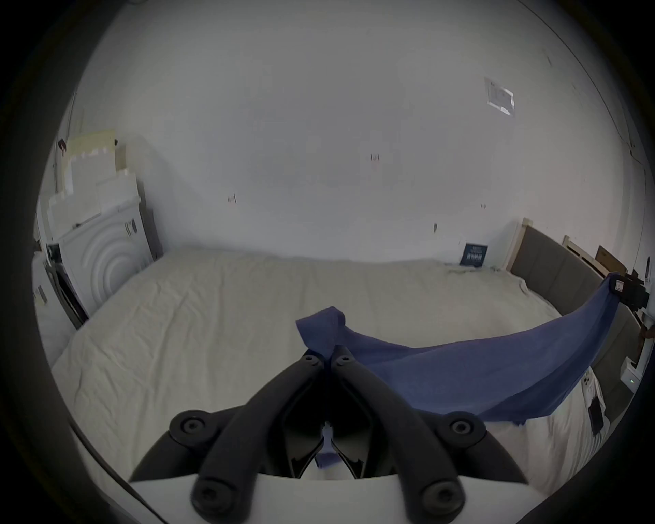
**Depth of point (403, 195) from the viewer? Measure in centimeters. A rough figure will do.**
It's 78 centimeters away.

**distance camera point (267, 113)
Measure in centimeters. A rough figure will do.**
63 centimeters, roughly.

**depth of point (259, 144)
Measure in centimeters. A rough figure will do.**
70 centimeters.

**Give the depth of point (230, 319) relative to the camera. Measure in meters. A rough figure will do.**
Around 0.50 meters.

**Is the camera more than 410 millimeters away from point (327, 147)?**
Yes.

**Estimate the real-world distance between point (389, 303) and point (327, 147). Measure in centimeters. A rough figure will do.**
Around 65 centimeters, point to point.

